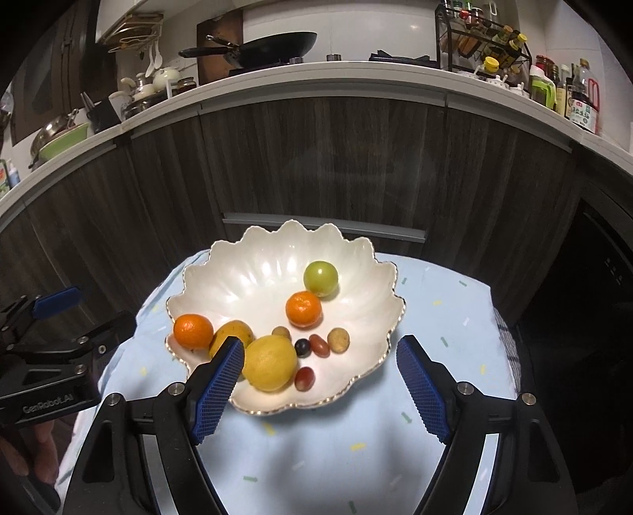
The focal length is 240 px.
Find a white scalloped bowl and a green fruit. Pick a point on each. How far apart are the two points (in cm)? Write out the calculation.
White scalloped bowl: at (245, 277), depth ~ 36.3 cm
Green fruit: at (321, 278), depth ~ 31.6 cm
Offset in the image plane ~ 11.5 cm
Depth offset = 36.3 - 31.6 = 4.7 cm
Total distance = sqrt(offset in the image plane**2 + depth offset**2) = sqrt(11.5**2 + 4.7**2) = 12.4 cm
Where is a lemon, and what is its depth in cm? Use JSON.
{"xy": [271, 365], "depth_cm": 21.7}
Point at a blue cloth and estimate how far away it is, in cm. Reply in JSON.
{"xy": [317, 456], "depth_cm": 19.1}
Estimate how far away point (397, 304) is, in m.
0.253
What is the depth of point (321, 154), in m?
0.505
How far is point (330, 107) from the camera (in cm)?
42.6
